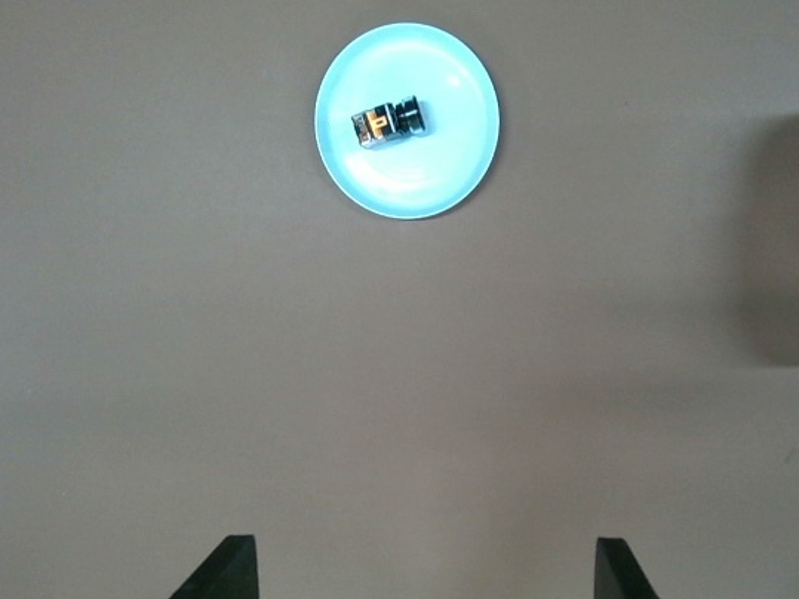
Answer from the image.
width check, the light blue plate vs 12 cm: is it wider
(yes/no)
Yes

